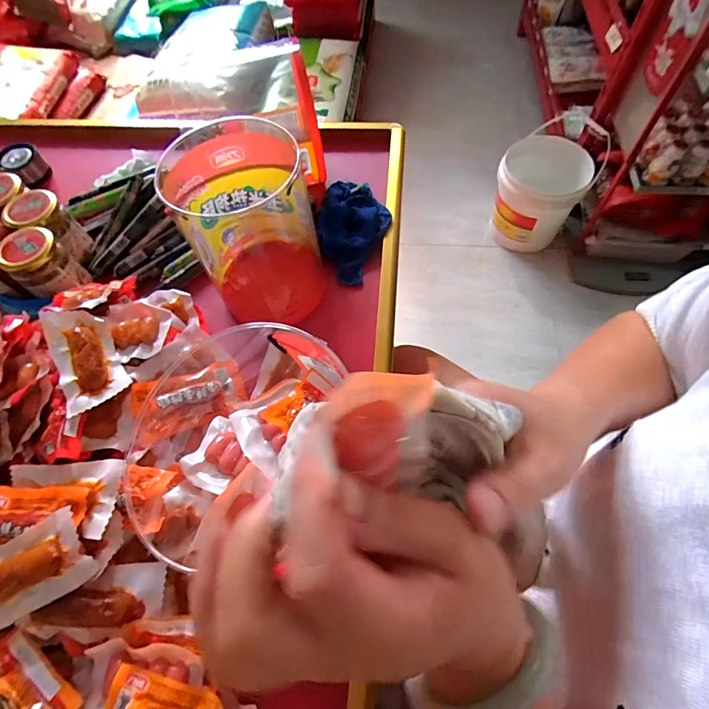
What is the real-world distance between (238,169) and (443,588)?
456 mm

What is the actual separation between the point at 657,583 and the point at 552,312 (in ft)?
4.103

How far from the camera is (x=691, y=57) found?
2.956 feet

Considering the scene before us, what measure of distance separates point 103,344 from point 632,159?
1.297 meters

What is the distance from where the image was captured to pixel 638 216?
49.24 inches

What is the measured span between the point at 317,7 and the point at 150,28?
85.6 cm

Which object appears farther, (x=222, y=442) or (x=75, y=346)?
(x=75, y=346)

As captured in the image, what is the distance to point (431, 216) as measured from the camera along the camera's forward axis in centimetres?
150.8

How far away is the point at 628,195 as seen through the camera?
1.229 meters

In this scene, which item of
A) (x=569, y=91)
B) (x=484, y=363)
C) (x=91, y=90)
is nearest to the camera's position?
(x=484, y=363)

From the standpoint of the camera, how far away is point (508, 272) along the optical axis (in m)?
1.425

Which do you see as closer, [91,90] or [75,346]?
[75,346]

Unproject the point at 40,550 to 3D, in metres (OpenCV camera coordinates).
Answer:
(-0.242, 0.151, 0.315)

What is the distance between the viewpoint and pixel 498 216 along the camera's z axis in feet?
4.561

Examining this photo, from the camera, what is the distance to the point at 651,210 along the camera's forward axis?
123.6cm

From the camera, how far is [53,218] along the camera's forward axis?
52.2 cm

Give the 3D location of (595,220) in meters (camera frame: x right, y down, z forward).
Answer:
(0.743, -0.415, 1.275)

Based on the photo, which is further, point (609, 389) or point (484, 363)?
point (484, 363)

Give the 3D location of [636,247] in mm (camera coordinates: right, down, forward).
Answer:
(890, -336, 1303)

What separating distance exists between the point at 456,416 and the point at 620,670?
0.177 meters

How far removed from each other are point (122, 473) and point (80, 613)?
0.107 m

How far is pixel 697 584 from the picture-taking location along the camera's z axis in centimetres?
20.0

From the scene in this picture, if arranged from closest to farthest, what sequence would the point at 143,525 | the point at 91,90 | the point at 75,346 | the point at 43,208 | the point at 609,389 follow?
the point at 609,389
the point at 143,525
the point at 75,346
the point at 43,208
the point at 91,90
